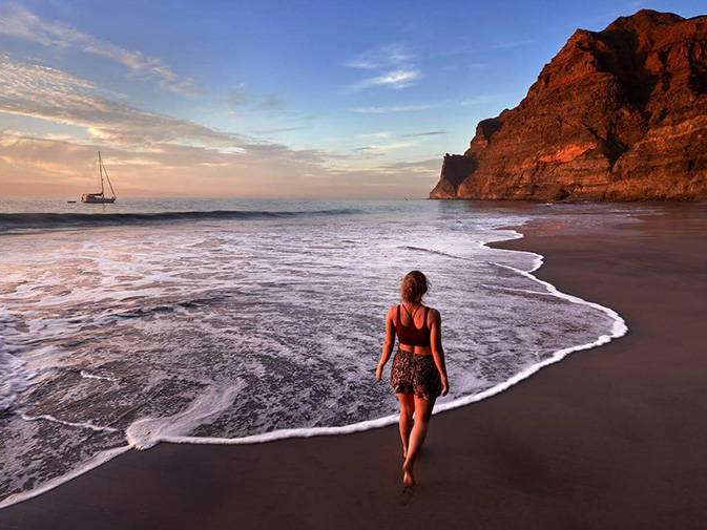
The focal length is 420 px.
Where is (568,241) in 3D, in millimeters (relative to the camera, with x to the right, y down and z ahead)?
(9261, -1007, 19127)

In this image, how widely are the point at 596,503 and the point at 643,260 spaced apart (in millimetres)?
12619

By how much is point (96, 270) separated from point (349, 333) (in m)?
9.30

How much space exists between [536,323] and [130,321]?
268 inches

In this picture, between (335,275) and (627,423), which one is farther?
(335,275)

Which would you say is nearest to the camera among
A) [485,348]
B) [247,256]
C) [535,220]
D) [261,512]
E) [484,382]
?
[261,512]

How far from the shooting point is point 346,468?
3.15m

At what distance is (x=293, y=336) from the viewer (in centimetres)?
638

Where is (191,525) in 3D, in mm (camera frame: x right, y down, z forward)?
(-1018, 1631, 2518)

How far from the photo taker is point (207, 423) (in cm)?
375

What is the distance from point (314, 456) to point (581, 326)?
533 cm

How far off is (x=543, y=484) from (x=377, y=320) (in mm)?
4448

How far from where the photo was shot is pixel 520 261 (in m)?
14.3

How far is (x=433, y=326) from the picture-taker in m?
2.91

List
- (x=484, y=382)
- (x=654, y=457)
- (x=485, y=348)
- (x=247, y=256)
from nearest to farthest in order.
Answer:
(x=654, y=457), (x=484, y=382), (x=485, y=348), (x=247, y=256)

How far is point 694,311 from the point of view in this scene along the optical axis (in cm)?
769

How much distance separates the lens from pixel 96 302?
7970 millimetres

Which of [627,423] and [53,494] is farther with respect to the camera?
[627,423]

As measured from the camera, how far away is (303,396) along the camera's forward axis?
4.39 m

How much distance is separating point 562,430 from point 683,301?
6313 mm

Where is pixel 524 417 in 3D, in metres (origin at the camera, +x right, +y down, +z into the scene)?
(1.57, 1.41, 4.04)

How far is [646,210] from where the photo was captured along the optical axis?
4969 centimetres

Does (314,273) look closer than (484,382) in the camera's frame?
No
